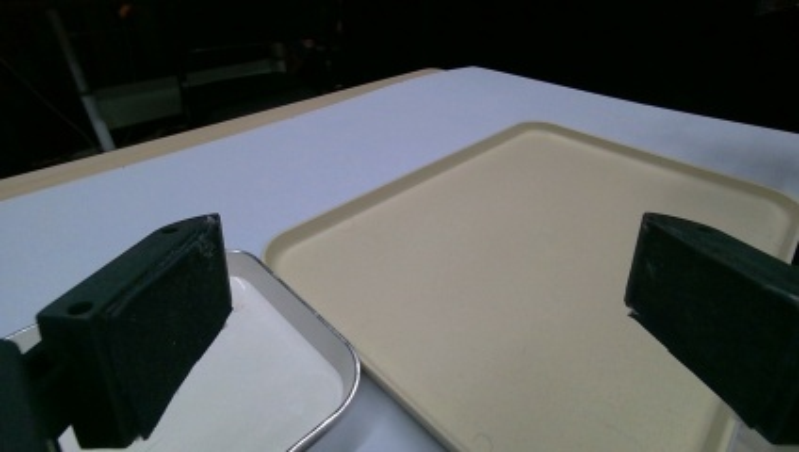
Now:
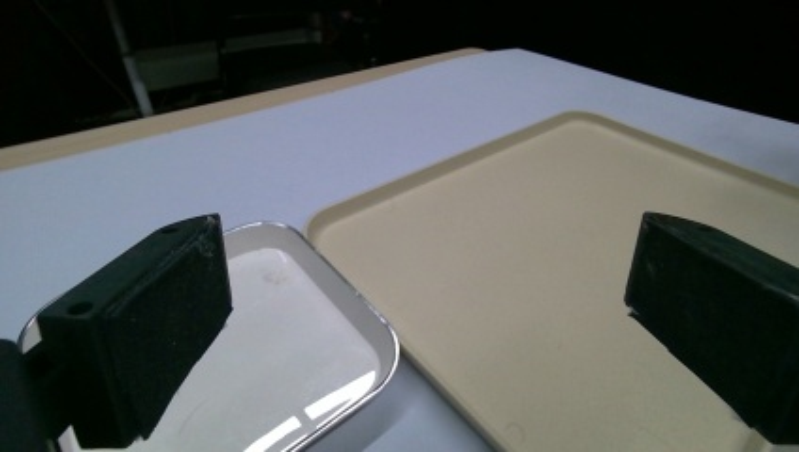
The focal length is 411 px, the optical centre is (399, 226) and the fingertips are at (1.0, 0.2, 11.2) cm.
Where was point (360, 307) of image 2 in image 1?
[320, 329]
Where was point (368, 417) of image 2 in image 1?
[332, 440]
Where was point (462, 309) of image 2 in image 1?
[425, 322]
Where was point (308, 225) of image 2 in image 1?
[266, 249]
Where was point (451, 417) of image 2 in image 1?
[417, 432]
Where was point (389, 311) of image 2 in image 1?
[349, 330]
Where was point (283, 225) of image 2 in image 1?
[240, 251]
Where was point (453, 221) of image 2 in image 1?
[414, 235]
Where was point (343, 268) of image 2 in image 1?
[302, 290]
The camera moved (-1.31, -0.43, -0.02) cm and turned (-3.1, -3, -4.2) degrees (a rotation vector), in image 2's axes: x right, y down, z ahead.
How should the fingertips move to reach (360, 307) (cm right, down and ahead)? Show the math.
Match in image 1: (320, 329)
Lens distortion: small
Corrected for the turn = (320, 329) rotated by (3.1, 3, 4.2) degrees = (337, 300)
Disparity in x = 337 − 360 = -23 px
Pixels from centre = 337 − 399 = -62 px
Depth = (focal length × move right − pixels from centre × move ahead) / disparity = (411 × (-1.31) − (-62) × (-0.02)) / (-23) = (-538.41 − 1.24) / (-23) = -539.65 / (-23) = 23.5 cm
Right of the camera = (x − centre x) × depth / focal length = (360 − 399) × 23.5 / 411 = -2.2 cm
Down from the camera = (y − centre y) × depth / focal length = (307 − 226) × 23.5 / 411 = 4.6 cm
From the fingertips = (right, down, depth) − fingertips = (-2.2, 4.6, 23.5) − (1.0, 0.2, 11.2) = (-3.2, 4.4, 12.3) cm
Between the fingers? no
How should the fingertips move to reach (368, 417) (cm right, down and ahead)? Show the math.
Match in image 1: (332, 440)
Lens distortion: small
Corrected for the turn = (332, 440) rotated by (3.1, 3, 4.2) degrees = (341, 406)
Disparity in x = 341 − 368 = -27 px
Pixels from centre = 341 − 399 = -58 px
Depth = (focal length × move right − pixels from centre × move ahead) / disparity = (411 × (-1.31) − (-58) × (-0.02)) / (-27) = (-538.41 − 1.16) / (-27) = -539.57 / (-27) = 20.0 cm
Right of the camera = (x − centre x) × depth / focal length = (368 − 399) × 20.0 / 411 = -1.5 cm
Down from the camera = (y − centre y) × depth / focal length = (417 − 226) × 20.0 / 411 = 9.3 cm
From the fingertips = (right, down, depth) − fingertips = (-1.5, 9.3, 20.0) − (1.0, 0.2, 11.2) = (-2.5, 9.1, 8.8) cm
Between the fingers? no
